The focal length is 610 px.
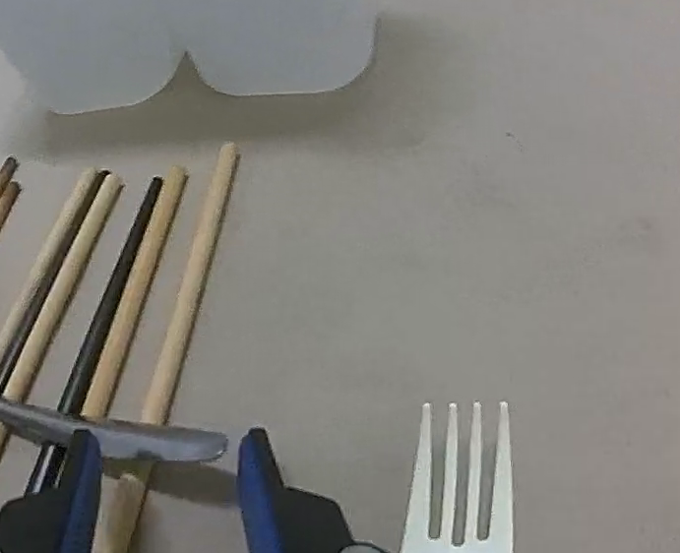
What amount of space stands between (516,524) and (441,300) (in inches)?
2.23

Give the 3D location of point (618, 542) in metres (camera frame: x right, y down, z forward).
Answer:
(0.062, 0.052, 0.108)

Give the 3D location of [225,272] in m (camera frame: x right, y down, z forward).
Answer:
(-0.031, -0.001, 0.164)

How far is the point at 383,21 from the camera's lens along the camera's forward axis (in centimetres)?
22.0

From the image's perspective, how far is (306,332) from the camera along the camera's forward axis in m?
0.15

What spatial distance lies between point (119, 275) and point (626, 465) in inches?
5.67

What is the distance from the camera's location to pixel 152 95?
0.22 m

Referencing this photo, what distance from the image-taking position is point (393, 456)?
5.03 inches

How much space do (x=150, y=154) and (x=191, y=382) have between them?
92 mm

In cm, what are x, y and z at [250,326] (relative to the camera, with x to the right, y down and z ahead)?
(-2.3, 1.3, 15.2)

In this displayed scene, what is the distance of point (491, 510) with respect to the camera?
4.61 inches

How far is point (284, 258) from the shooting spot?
0.16 metres

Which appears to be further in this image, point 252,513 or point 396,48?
point 396,48

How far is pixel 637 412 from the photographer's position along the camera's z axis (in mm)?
123

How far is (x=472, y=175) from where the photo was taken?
0.17 metres

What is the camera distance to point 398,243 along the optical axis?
15.9cm

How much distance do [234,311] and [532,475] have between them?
0.280ft

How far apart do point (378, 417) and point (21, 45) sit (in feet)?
0.61

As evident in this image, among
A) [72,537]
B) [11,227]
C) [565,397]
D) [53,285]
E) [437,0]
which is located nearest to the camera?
[72,537]

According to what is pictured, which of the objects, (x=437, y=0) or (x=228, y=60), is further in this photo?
(x=437, y=0)

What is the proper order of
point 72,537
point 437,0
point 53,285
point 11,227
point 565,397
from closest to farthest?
1. point 72,537
2. point 565,397
3. point 53,285
4. point 11,227
5. point 437,0

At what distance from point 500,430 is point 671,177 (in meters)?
0.09

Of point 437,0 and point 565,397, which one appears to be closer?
point 565,397
